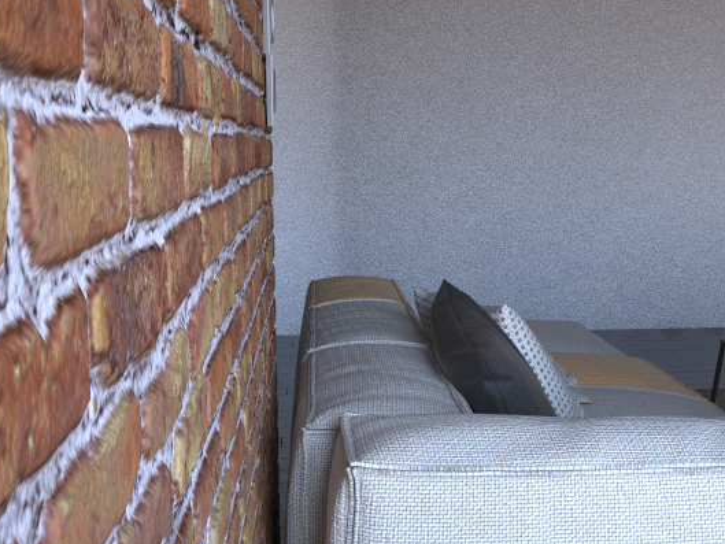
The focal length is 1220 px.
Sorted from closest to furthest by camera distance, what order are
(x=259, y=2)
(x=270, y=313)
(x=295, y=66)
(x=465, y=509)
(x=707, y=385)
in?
(x=465, y=509), (x=259, y=2), (x=270, y=313), (x=707, y=385), (x=295, y=66)

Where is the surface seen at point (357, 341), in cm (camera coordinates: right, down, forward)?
(-1, 14, 248)

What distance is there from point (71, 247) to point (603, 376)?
9.72ft

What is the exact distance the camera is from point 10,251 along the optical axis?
39 cm

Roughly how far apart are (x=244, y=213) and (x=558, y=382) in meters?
1.13

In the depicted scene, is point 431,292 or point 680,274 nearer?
point 431,292

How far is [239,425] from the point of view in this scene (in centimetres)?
142

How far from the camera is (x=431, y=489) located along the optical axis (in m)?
1.51

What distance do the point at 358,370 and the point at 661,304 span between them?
4.94 meters

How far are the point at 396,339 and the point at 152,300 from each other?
1860 mm

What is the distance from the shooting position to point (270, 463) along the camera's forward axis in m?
2.20

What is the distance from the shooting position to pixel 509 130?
21.8ft

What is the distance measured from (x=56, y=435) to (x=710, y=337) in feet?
20.8

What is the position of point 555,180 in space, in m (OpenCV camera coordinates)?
(1.07, -0.51, 6.69)

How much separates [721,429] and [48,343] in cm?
136

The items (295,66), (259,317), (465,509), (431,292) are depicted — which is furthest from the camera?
(295,66)

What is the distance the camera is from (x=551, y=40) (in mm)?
6613

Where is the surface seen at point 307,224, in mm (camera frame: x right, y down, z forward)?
(-294, -259, 6668)

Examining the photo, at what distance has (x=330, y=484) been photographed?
1643 millimetres

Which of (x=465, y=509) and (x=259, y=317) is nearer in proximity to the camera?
(x=465, y=509)

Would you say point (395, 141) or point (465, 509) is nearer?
point (465, 509)

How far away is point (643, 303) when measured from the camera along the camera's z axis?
6783 millimetres

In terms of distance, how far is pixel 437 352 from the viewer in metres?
2.26
